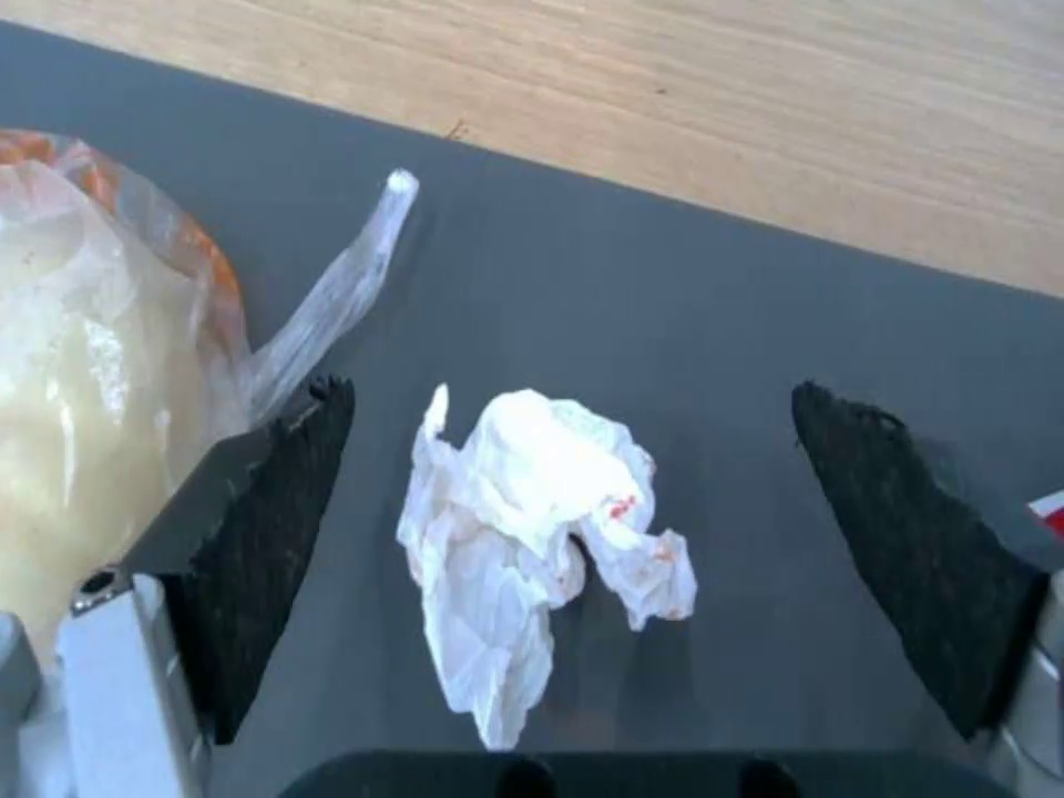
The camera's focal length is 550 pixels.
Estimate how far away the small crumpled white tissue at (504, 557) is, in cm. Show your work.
Actual size ≈ 4.9 cm
Opposite edges: (417, 585), (654, 512)
Apparent size = √((654 - 417)² + (585 - 512)²) = 248 px
Depth = focal length · actual size / apparent size = 550 · 4.9 / 248 = 10.9 cm
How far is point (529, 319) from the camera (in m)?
0.172
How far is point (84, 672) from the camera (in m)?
0.060
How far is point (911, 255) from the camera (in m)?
0.222
